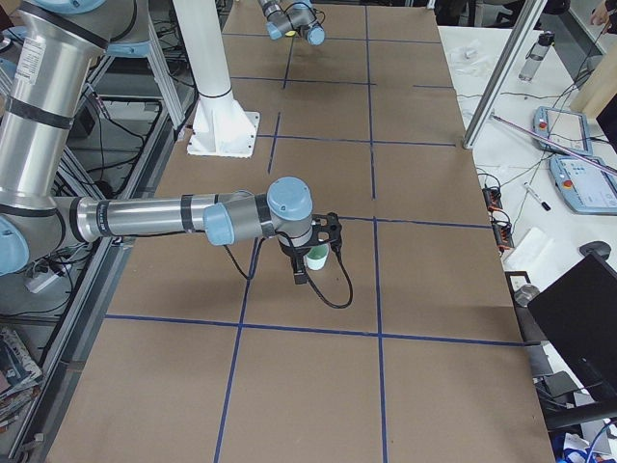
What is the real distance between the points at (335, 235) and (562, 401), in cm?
83.4
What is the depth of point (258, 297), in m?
1.073
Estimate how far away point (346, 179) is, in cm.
134.6
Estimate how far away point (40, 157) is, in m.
0.566
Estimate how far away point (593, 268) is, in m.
0.761
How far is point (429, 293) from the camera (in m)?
1.082
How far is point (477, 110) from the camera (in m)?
1.312
